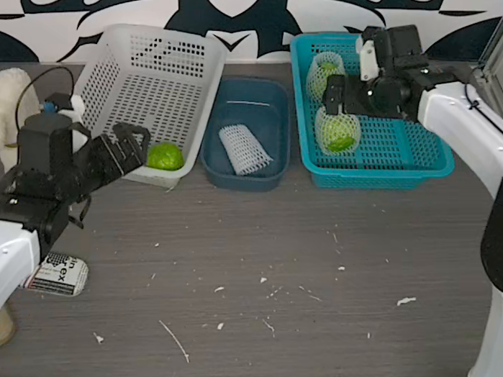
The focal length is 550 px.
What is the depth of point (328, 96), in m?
0.890
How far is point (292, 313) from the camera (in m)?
0.885
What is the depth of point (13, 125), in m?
0.894
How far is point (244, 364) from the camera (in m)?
0.831
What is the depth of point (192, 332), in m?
0.868
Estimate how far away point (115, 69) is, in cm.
117.1
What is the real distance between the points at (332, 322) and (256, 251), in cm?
16.9
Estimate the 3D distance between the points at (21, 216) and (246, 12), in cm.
72.3
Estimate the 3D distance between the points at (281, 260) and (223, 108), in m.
0.348
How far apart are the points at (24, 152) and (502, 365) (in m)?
0.595
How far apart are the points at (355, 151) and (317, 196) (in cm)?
12.7
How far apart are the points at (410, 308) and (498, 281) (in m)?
0.354
